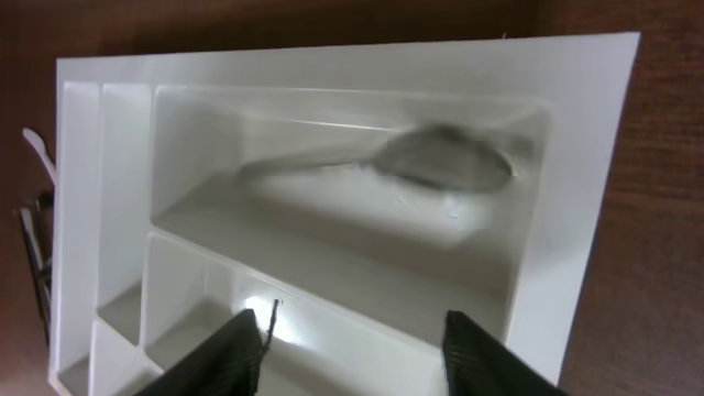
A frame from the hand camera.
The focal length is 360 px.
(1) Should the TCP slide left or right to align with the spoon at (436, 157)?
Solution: right
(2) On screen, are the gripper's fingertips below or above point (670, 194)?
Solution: below
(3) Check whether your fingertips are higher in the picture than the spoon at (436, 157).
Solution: no
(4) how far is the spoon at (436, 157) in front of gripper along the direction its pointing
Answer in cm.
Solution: roughly 10.5 cm
